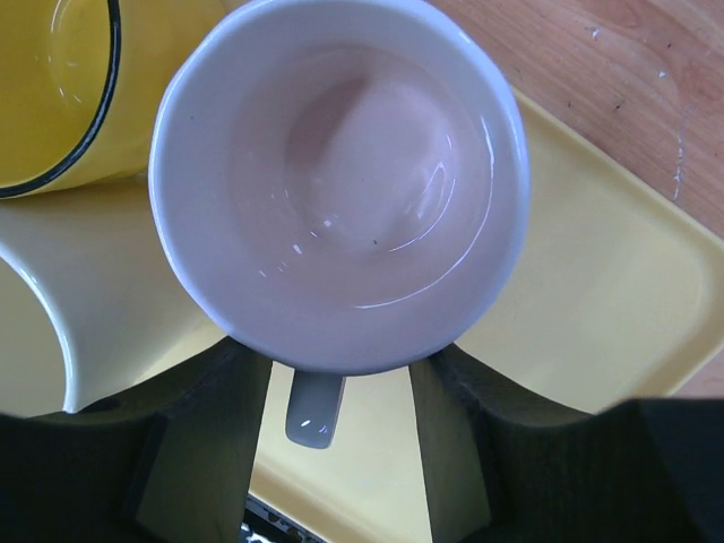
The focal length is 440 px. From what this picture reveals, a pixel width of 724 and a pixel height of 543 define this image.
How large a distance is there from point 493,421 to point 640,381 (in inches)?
6.65

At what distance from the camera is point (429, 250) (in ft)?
0.489

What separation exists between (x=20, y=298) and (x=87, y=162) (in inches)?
3.42

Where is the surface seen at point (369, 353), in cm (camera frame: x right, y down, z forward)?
(0.3, 2.2, 11.1)

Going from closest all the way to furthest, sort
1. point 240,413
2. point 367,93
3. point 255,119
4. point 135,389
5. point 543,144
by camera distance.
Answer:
point 135,389, point 240,413, point 255,119, point 367,93, point 543,144

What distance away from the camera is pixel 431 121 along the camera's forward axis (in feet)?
0.503

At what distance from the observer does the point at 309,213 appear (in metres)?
0.170

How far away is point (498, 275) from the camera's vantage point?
10.0cm

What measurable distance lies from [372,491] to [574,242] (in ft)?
0.516

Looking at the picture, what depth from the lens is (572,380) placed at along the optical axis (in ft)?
0.646

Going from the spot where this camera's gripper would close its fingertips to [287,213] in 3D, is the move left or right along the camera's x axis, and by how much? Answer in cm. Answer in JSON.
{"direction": "left", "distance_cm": 1.9}

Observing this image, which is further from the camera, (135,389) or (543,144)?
(543,144)

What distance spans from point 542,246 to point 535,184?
26 mm

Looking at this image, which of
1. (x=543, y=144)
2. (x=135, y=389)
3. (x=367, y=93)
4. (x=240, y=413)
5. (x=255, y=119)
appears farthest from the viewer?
(x=543, y=144)

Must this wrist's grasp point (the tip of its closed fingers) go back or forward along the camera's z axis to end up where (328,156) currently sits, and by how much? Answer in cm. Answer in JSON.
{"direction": "forward", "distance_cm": 1.9}

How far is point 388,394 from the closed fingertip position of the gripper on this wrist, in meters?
0.076

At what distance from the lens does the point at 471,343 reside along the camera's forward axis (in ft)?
0.651

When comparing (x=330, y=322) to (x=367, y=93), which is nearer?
(x=330, y=322)

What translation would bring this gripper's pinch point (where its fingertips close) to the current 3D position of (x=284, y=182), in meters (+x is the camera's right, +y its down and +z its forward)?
(-0.021, -0.051, 0.011)

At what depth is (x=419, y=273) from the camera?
0.456 ft

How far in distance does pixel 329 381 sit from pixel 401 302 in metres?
0.030

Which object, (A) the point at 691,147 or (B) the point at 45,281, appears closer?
(B) the point at 45,281

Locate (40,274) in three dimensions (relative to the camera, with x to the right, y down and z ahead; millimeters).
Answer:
(-79, 1, 108)

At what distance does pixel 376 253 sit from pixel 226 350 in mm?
80

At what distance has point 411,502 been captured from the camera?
22.6cm

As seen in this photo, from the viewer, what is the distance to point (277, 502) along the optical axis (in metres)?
0.227

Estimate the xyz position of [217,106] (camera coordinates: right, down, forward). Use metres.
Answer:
(-0.035, -0.041, 0.110)
